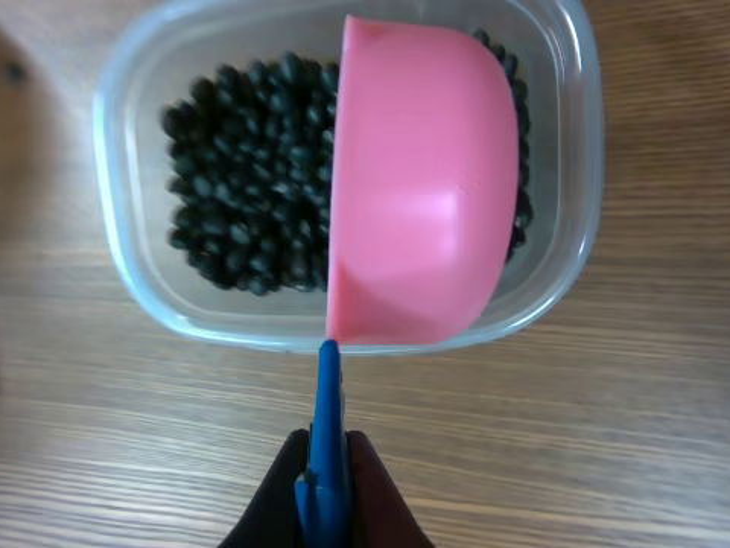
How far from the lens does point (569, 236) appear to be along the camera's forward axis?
0.147m

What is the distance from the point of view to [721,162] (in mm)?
198

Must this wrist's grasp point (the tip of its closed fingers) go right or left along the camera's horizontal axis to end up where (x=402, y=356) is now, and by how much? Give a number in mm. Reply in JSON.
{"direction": "right", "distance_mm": 24}

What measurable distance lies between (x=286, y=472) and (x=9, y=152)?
11.20 inches

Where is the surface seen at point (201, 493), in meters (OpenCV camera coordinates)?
(-0.092, 0.124, 0.271)

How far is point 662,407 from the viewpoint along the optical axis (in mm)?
216

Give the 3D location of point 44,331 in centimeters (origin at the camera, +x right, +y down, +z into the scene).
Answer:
(-18.9, 3.4, 27.6)

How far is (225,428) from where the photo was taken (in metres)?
0.261

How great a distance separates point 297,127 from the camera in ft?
0.609

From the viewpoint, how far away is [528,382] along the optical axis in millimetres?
226

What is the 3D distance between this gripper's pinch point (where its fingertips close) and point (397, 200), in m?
0.051

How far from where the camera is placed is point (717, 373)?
0.689 feet

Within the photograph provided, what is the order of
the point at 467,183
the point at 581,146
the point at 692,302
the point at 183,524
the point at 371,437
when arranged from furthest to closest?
the point at 183,524 > the point at 371,437 > the point at 692,302 > the point at 581,146 > the point at 467,183

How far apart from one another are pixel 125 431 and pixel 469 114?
10.59 inches

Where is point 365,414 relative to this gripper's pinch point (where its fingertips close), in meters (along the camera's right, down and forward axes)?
(0.007, 0.035, 0.149)

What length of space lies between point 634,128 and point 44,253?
30.0 cm

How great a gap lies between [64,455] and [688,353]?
33.6 centimetres

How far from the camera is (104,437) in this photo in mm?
280

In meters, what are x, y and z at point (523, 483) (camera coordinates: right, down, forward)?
(0.073, 0.097, 0.233)

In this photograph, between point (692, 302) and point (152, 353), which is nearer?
point (692, 302)

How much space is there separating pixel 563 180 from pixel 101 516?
316mm

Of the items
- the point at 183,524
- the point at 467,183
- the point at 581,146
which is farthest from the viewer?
the point at 183,524

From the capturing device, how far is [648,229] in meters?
0.206

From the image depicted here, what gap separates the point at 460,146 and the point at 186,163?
126 millimetres

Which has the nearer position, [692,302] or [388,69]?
[388,69]

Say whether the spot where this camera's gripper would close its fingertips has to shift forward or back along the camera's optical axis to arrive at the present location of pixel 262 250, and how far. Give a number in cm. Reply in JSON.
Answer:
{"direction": "forward", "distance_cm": 10.0}

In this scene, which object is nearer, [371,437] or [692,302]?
[692,302]
